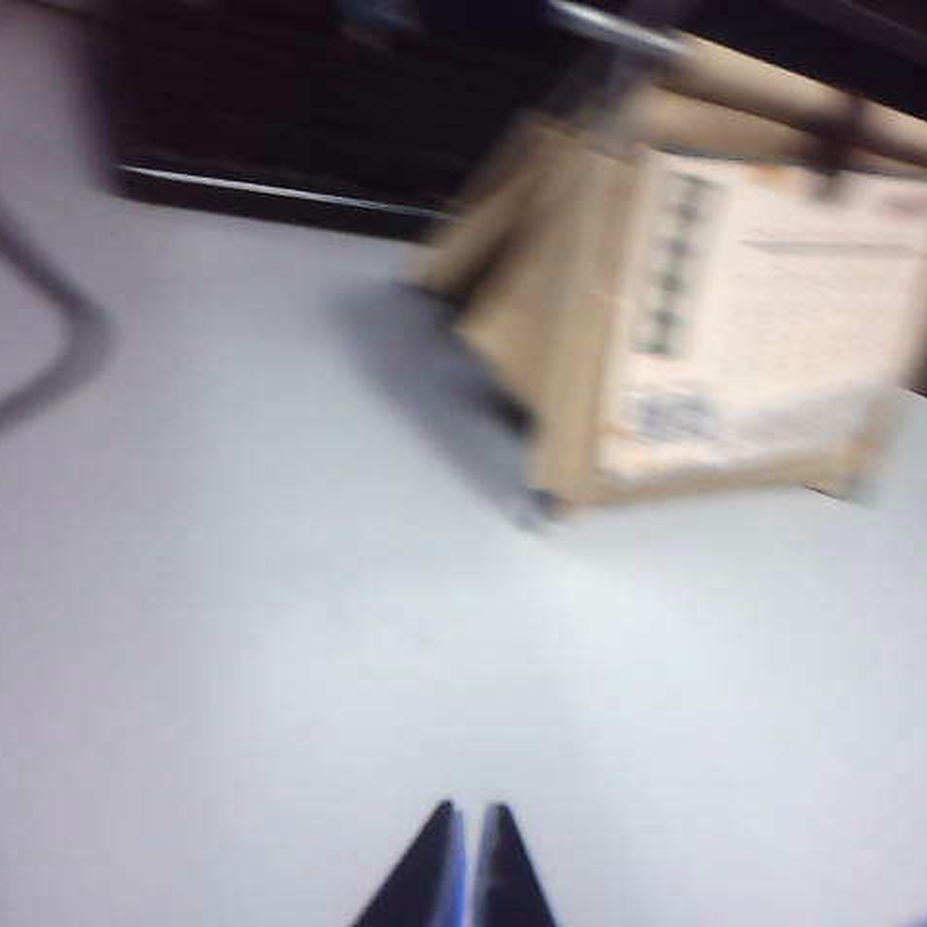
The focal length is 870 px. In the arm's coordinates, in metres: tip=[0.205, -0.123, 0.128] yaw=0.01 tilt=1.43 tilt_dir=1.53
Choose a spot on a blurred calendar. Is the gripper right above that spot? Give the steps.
Blurred calendar: pixel (756, 311)
Where the gripper would land: below the picture
Error right in the picture ≈ 0.098 m
Error up in the picture ≈ 0.246 m
Picture right, in the arm's axes = (cos(yaw), sin(yaw)) = (cos(0.01), sin(0.01)) = (1.000, 0.010)
Picture up, in the arm's axes = (-sin(yaw), cos(yaw)) = (-0.010, 1.000)
Move = error right × picture right + error up × picture up = 0.098 × (1.000, 0.010) + 0.246 × (-0.010, 1.000) = (0.096, 0.247) m
Target = tip + move = (0.205, -0.123) + (0.096, 0.247) = (0.301, 0.124) m
Length of the move = √(0.096² + 0.247²) = 0.265 m
Lined up (within 0.02 m)? 0.265 ≥ 0.02, so no
